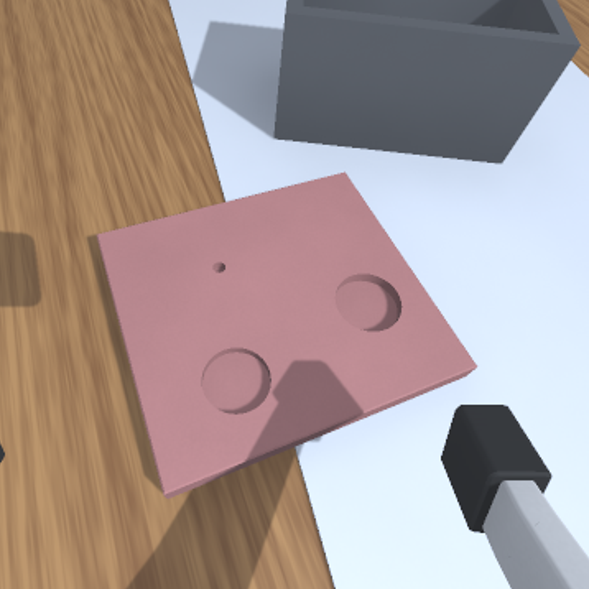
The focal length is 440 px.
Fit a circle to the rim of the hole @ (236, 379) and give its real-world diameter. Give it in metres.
0.02 m

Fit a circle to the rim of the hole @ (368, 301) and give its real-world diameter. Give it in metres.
0.02 m

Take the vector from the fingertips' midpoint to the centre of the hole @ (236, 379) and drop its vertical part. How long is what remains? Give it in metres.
0.02 m

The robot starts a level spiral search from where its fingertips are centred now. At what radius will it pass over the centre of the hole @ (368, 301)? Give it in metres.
0.06 m

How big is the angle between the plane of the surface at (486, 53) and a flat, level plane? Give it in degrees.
90°

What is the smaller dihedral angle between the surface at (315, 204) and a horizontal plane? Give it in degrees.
0°

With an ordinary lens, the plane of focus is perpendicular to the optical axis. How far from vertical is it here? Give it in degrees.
58°

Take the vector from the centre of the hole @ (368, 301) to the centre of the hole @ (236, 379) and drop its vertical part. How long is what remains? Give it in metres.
0.05 m

